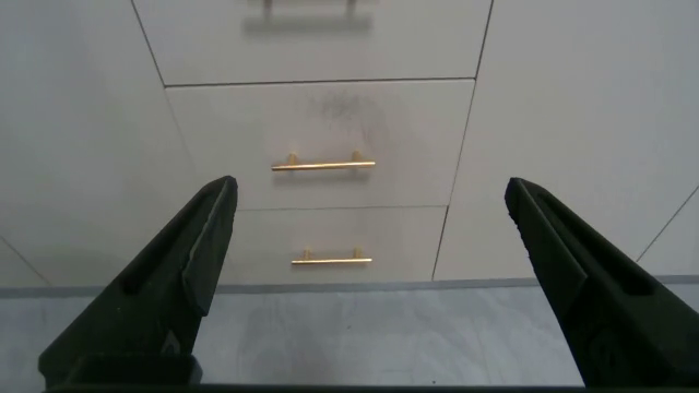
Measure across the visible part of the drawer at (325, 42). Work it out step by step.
Actual size: about 39.8 cm
Edges: (149, 42), (482, 42)
Apparent size = 482 - 149 = 333 px
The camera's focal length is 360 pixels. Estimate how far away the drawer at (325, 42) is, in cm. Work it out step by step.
Distance = focal length * actual size / apparent size = 360 * 39.8 / 333 = 43.0 cm
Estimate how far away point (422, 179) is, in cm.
58.9
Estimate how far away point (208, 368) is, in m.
0.71
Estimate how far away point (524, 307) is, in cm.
80.2
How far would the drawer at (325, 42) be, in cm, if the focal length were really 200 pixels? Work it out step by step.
Distance = focal length * actual size / apparent size = 200 * 39.8 / 333 = 23.9 cm
